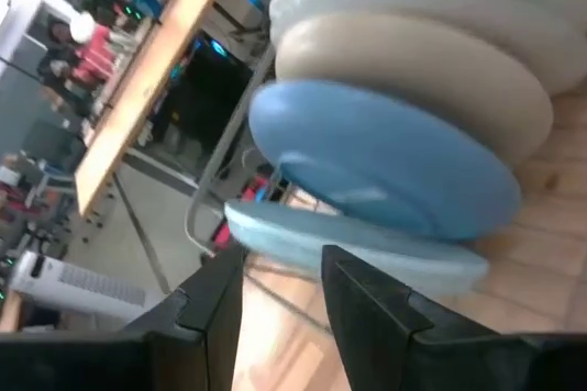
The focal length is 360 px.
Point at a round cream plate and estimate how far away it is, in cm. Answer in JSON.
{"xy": [412, 59], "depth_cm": 19.5}
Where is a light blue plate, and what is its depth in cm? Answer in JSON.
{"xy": [287, 233], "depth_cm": 20.1}
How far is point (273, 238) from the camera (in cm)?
20.9
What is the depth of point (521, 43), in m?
0.188
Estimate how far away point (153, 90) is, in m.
1.716
